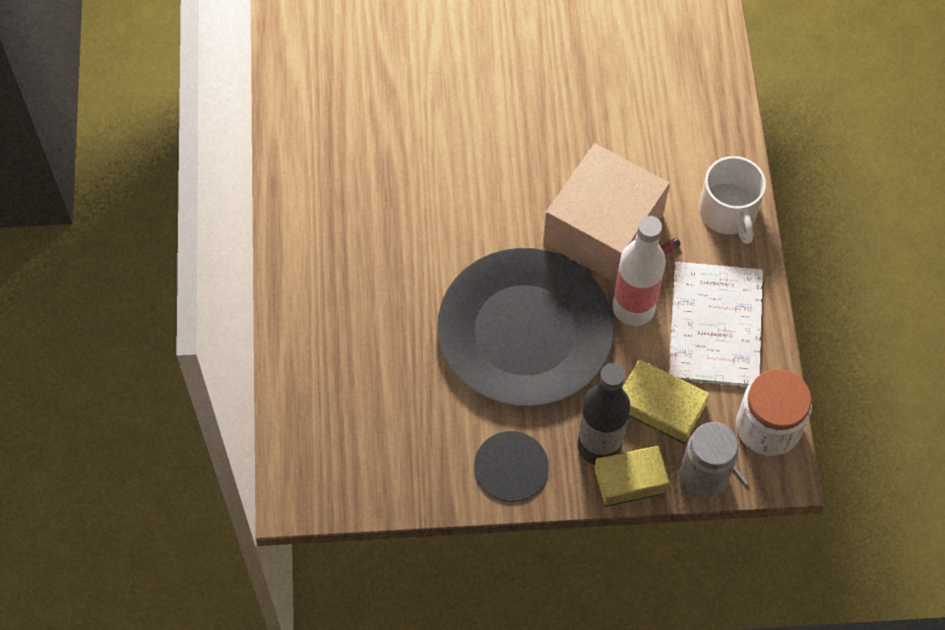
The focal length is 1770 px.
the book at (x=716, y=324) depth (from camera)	8.1 feet
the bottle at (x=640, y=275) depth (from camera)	7.7 feet
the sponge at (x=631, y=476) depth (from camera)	7.7 feet
